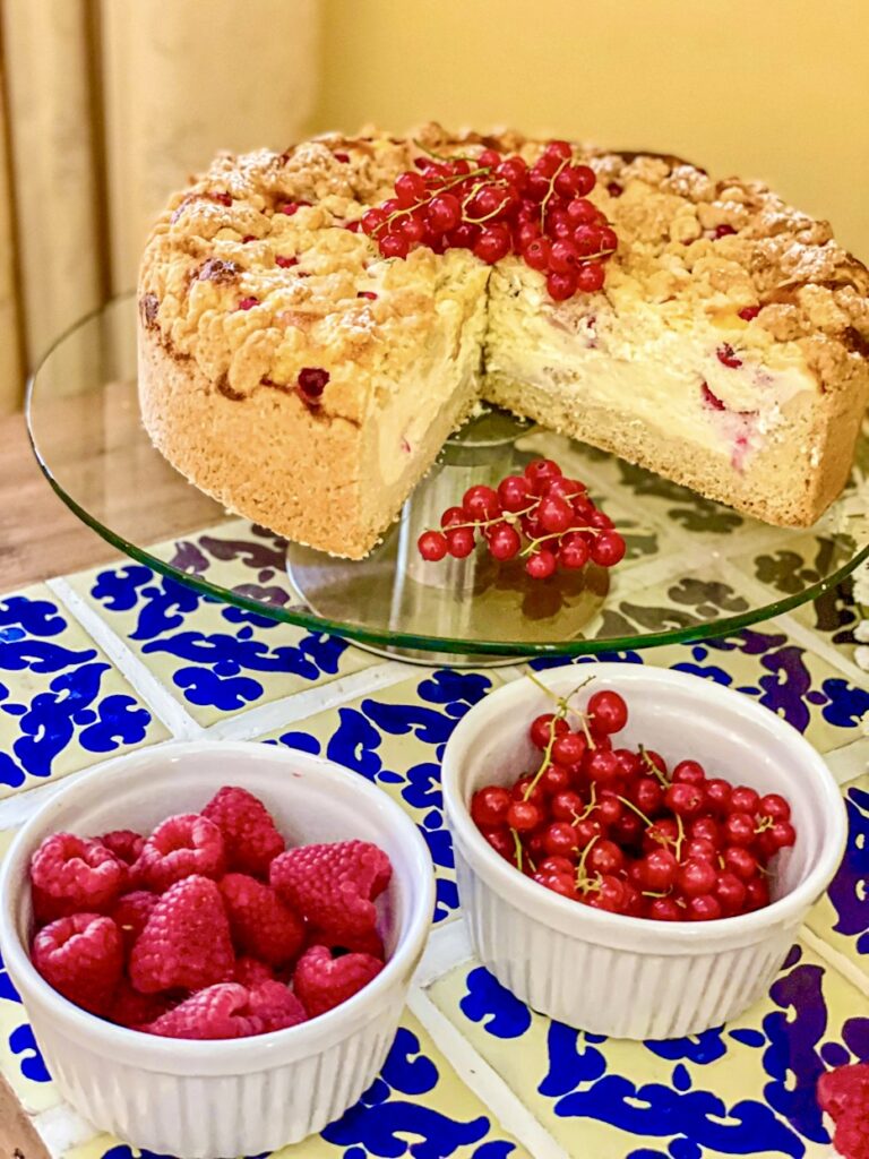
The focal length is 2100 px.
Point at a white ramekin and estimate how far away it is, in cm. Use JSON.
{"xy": [621, 946], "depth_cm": 48.7}
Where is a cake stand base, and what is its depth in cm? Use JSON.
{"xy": [450, 580], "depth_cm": 61.0}
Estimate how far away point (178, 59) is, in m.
0.810
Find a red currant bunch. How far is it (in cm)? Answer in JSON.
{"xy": [633, 823], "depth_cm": 52.9}
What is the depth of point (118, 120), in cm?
84.8
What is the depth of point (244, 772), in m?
0.515
